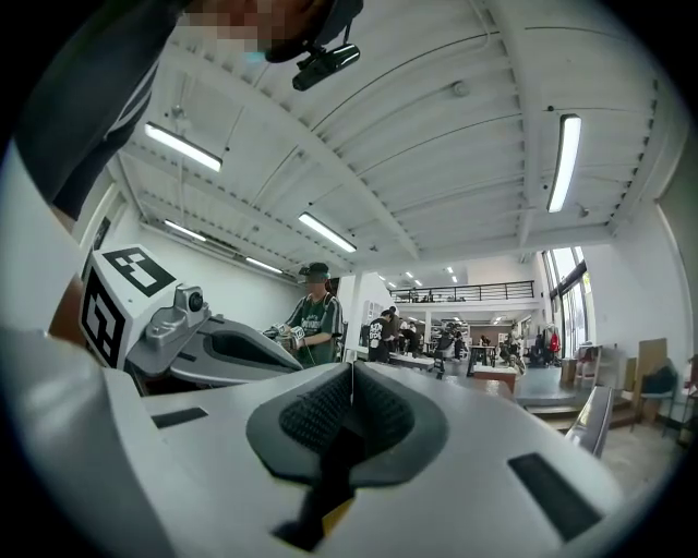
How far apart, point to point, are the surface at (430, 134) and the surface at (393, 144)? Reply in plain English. The direct distance between the surface at (430, 134) and the surface at (393, 144) works out to 0.40 meters.
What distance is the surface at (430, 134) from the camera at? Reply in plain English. From where the picture was taken, the surface at (430, 134) is about 1.25 meters away.
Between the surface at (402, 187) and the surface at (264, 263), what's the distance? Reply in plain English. Straight-line distance, the surface at (402, 187) to the surface at (264, 263): 4.74 meters.
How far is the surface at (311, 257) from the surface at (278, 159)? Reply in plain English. Straight-line distance, the surface at (311, 257) to the surface at (278, 159): 3.11 meters.
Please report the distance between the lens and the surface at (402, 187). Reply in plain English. From the viewpoint of this photo, the surface at (402, 187) is 2.01 meters away.
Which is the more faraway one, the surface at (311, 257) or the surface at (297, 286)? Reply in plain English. Of the pair the surface at (311, 257) and the surface at (297, 286), the one farther out is the surface at (297, 286).
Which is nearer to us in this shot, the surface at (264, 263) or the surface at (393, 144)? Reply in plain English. Of the surface at (264, 263) and the surface at (393, 144), the shallower in depth is the surface at (393, 144).
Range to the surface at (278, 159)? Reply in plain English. In camera coordinates, the surface at (278, 159) has a depth of 1.79 meters.
